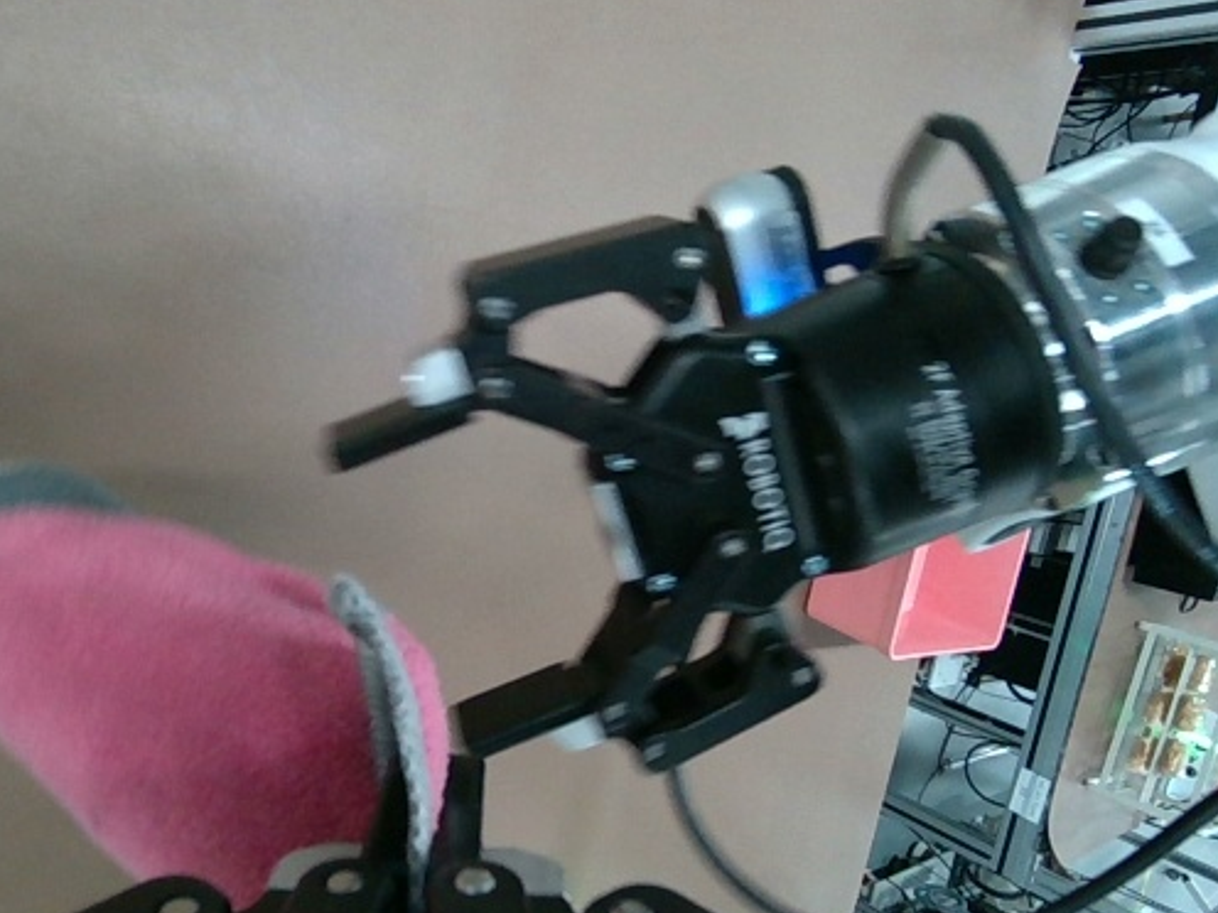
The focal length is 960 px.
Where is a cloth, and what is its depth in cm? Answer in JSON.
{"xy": [119, 673], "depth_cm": 18.8}
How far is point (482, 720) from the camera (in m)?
0.27
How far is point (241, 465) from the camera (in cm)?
54.0
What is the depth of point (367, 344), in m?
0.57
